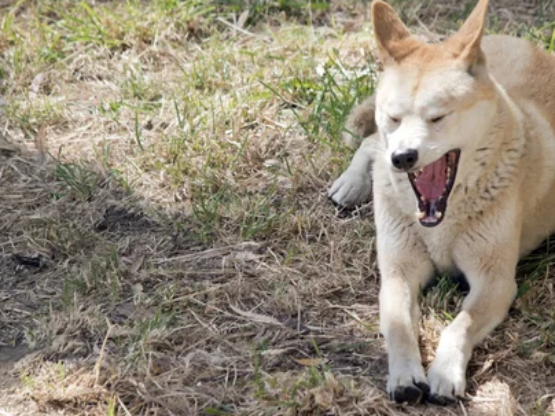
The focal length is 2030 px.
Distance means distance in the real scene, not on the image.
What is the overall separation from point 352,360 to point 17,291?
1.68m

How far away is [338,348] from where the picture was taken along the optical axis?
7.64 metres

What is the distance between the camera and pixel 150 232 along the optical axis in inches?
359

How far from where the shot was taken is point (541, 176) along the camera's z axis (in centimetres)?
828

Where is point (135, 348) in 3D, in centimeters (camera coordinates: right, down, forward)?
(-53, 52, 754)

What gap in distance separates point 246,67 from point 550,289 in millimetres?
3452

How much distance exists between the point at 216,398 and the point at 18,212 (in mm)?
2594

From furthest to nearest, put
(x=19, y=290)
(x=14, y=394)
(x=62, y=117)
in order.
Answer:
(x=62, y=117) > (x=19, y=290) > (x=14, y=394)

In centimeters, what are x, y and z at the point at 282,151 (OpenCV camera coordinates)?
(2, -28, 1003)

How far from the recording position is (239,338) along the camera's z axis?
780 centimetres

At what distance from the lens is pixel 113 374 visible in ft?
23.6

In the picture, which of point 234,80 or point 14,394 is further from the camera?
point 234,80

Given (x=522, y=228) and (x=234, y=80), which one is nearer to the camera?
(x=522, y=228)

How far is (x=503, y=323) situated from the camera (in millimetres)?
7744

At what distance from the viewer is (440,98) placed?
24.1ft

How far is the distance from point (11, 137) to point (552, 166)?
3213mm

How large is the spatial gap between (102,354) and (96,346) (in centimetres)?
32

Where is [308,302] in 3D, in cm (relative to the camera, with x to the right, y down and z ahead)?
(13, 38, 820)

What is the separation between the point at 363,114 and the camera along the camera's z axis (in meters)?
9.69

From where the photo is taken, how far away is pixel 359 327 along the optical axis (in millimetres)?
7889

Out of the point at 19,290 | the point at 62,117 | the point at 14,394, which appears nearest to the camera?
the point at 14,394

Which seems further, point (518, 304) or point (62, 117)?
point (62, 117)

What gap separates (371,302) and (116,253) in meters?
1.21
